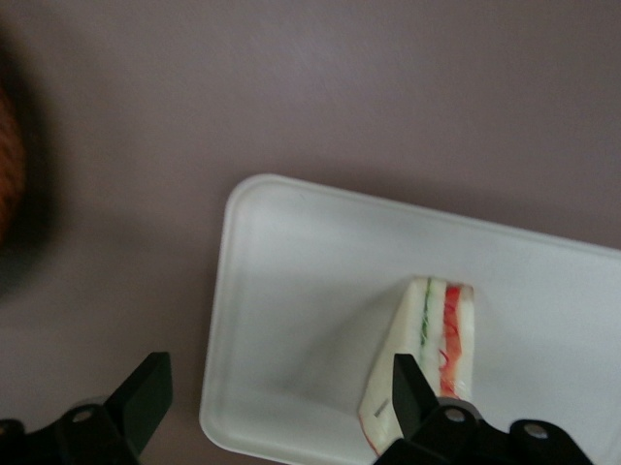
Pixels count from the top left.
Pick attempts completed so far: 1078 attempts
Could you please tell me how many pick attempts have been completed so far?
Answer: 1078 attempts
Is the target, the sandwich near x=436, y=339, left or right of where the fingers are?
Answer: Right
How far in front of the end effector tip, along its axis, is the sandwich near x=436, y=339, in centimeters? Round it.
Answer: About 10 cm
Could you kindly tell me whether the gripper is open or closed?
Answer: Open
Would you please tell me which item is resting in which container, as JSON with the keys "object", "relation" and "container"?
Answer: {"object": "sandwich", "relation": "in", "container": "white tray"}
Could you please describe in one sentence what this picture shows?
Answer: A sandwich wedge with red and green fillings sits in a white tray on a greyish-brown surface, with black gripper fingers at the bottom and part of a reddish-brown object at the left edge.
